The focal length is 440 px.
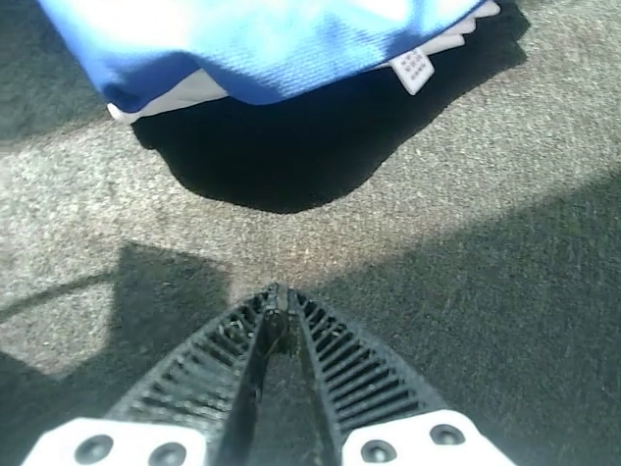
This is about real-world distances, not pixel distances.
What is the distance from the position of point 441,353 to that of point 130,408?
0.380ft

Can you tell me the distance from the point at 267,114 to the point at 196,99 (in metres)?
0.029

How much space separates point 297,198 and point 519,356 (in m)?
0.103

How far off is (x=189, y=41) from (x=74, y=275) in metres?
0.092

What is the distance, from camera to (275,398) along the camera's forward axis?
6.07 inches

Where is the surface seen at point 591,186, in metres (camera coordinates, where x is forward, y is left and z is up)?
(0.194, -0.121, 0.020)

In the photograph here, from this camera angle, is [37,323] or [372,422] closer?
[372,422]

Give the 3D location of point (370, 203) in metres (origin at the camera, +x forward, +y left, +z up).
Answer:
(0.180, -0.024, 0.012)

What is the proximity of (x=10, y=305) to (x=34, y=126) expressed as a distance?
2.75 inches

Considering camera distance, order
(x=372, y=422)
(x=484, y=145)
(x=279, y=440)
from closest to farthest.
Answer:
(x=372, y=422) → (x=279, y=440) → (x=484, y=145)

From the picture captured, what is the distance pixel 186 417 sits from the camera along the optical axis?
0.083 metres

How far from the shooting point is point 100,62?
12.9cm

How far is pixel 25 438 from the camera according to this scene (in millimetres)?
144

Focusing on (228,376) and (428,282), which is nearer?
(228,376)

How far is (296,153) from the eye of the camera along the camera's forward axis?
0.183 metres

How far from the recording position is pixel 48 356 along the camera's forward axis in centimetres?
15.1

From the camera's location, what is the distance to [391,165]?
7.35 inches

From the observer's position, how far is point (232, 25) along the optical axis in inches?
5.17

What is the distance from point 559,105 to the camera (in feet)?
0.673

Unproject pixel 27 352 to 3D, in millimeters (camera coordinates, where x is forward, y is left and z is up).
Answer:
(151, 96, -41)

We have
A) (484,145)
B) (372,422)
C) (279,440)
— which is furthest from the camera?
(484,145)

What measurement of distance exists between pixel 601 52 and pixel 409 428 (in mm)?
222

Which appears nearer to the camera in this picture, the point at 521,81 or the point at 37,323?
the point at 37,323
